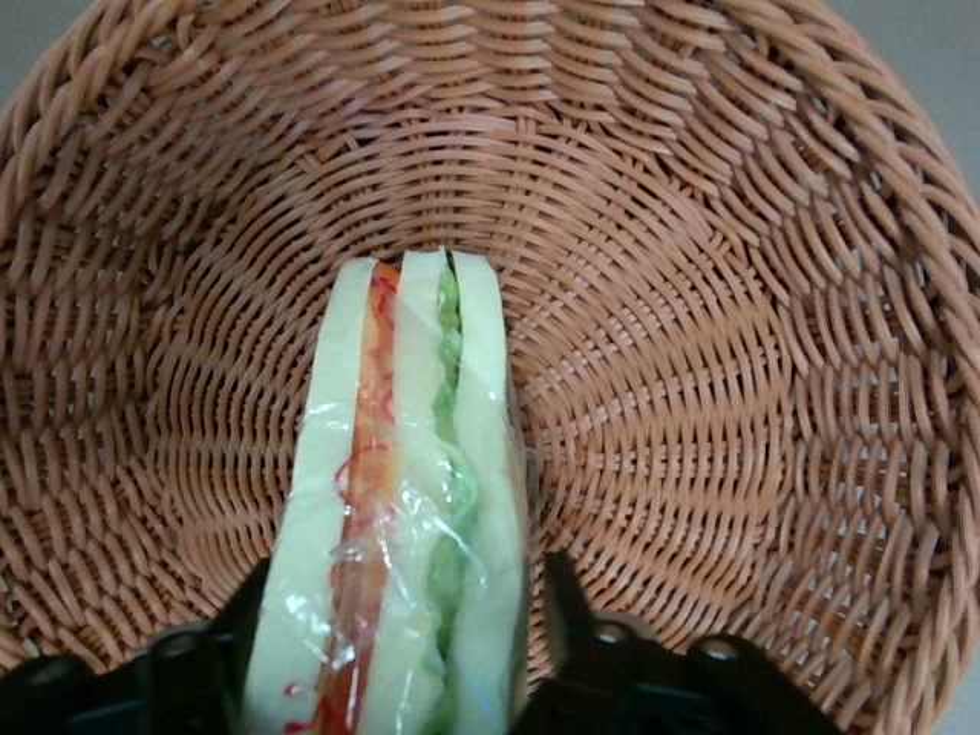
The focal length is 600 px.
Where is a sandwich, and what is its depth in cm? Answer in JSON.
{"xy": [392, 628], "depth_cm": 10.0}
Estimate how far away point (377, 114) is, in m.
0.18
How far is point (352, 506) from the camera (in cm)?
11.2
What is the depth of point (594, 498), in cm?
19.4
